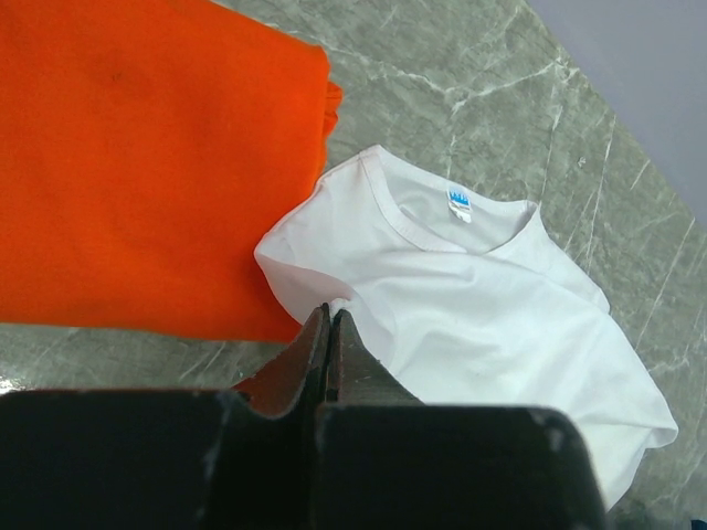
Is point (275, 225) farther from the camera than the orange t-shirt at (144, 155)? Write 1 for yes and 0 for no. 1
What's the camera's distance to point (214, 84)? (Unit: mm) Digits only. 250
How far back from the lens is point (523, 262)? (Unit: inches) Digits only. 16.1
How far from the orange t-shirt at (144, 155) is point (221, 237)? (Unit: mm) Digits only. 60
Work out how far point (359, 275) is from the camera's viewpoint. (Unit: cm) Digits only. 30.5
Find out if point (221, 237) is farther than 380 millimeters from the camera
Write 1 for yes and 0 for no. 0
